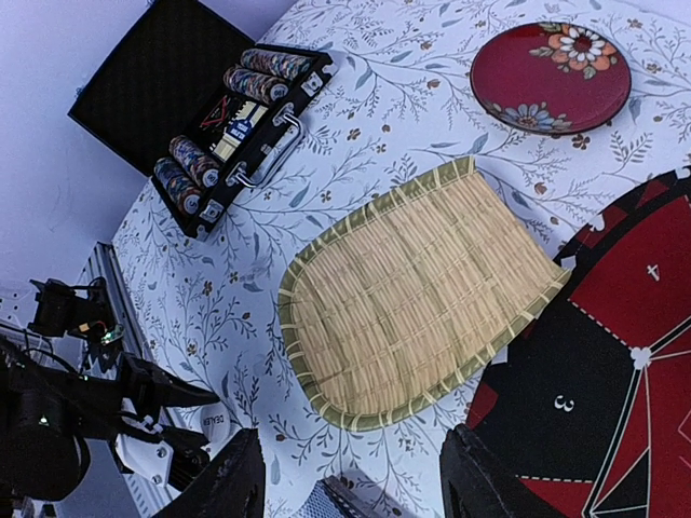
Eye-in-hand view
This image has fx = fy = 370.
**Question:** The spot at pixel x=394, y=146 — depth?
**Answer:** Estimated at 35.7 cm.

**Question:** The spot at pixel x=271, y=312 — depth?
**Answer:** Estimated at 36.1 cm.

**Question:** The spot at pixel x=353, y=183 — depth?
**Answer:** Estimated at 36.6 cm.

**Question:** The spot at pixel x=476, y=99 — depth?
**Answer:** Estimated at 30.4 cm.

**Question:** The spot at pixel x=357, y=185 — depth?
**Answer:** Estimated at 36.2 cm.

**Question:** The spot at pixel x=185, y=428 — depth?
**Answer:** Estimated at 36.6 cm.

